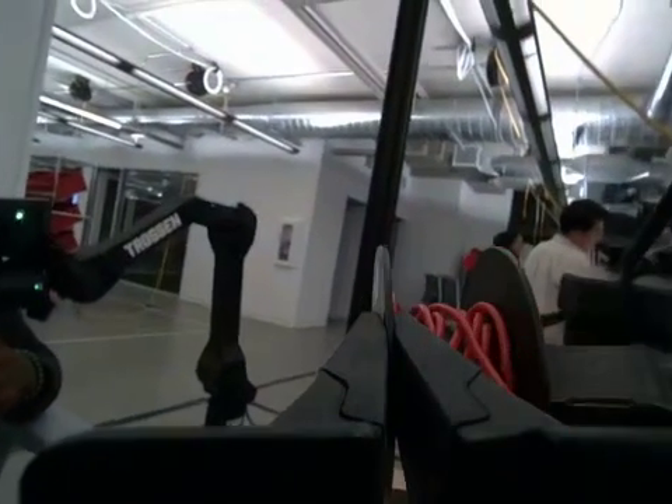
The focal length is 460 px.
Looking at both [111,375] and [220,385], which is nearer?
[220,385]

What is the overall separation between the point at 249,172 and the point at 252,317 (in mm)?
1766

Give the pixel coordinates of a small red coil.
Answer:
[459,335]

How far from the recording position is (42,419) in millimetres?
723

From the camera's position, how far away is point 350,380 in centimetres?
7.0

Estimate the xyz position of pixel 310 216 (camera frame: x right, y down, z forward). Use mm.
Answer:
(-310, -428, 5465)

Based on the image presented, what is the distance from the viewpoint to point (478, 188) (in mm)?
5385

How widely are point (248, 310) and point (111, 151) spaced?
8.212 ft

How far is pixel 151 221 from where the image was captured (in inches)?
22.35

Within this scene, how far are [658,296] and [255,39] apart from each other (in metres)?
4.018

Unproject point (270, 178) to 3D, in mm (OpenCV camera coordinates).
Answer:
(-793, -896, 5554)

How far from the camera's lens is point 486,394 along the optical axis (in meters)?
0.065

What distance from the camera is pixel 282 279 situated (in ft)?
18.066

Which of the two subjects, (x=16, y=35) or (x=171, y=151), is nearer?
(x=16, y=35)

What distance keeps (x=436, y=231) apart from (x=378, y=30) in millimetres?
2674

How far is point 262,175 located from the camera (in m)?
5.569

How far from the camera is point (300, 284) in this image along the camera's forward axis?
5.453 meters
